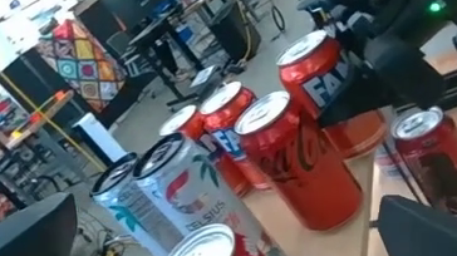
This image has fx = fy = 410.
If the camera wanted to lean toward the silver can @ (117, 193), which way would it lean, right or left?
left
Which would be the incorrect pick if the instruction was 'take the one on the right in this view', the dark red can @ (430, 142) or the silver can @ (117, 193)?
the silver can
Discarding the one that sits lower in the picture, which of the silver can @ (117, 193) or the dark red can @ (430, 142) is kept?
the dark red can
